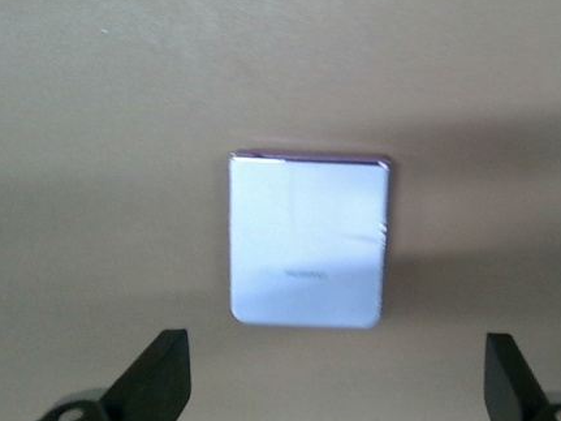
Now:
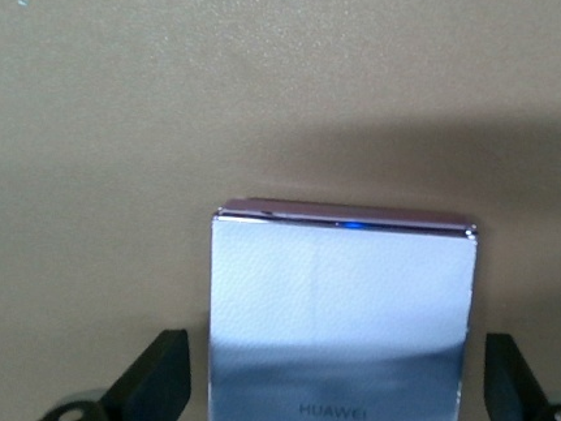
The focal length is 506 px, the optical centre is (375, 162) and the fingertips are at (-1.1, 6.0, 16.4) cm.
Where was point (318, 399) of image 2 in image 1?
[297, 269]
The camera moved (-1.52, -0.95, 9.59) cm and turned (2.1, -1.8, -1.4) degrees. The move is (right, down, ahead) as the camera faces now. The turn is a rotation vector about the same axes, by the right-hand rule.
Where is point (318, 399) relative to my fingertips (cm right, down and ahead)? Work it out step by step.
Match in image 1: (297, 269)
Lens distortion: small
Corrected for the turn = (297, 269) rotated by (-2.1, 1.8, 1.4) degrees = (310, 286)
Shift in y = 286 - 399 = -113 px
Pixels from centre = 286 - 162 = 124 px
Depth = (focal length × move down - pixels from centre × move ahead) / shift = (506 × (-0.95) - 124 × 9.59) / (-113) = (-480.7 - 1189.16) / (-113) = -1669.86 / (-113) = 14.8 cm
Right of the camera = (x - centre x) × depth / focal length = (318 - 375) × 14.8 / 506 = -1.7 cm
Down from the camera = (y - centre y) × depth / focal length = (399 - 162) × 14.8 / 506 = 6.9 cm
Offset = (right, down, depth) - fingertips = (-1.7, 6.9, 14.8) - (-1.1, 6.0, 16.4) = (-0.6, 0.9, -1.6) cm
Between the fingers? yes
